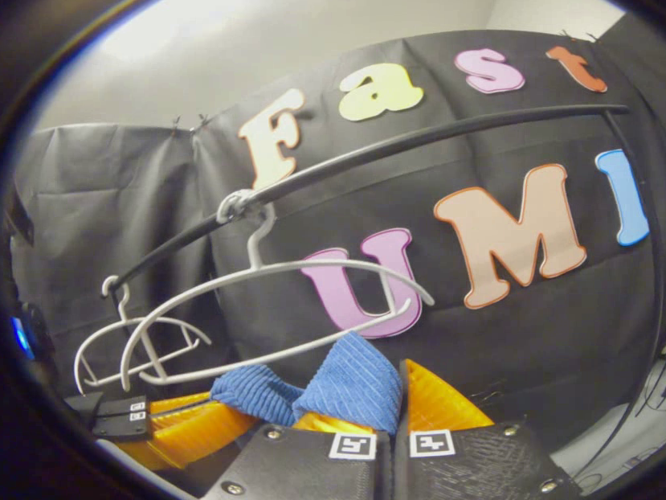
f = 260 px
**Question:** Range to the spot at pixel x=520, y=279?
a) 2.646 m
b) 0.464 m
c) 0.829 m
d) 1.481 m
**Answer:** b)

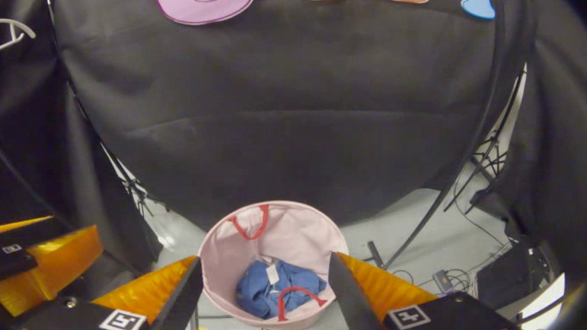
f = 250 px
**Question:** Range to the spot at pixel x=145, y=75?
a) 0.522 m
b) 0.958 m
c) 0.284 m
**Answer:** a)

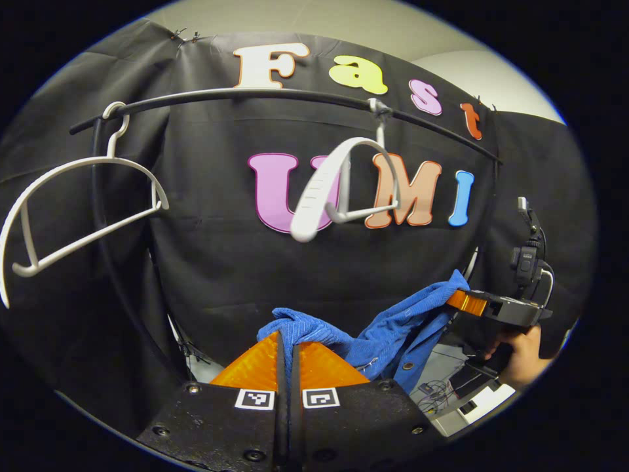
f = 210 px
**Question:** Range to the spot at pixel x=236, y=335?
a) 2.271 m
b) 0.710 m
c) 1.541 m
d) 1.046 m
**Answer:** b)

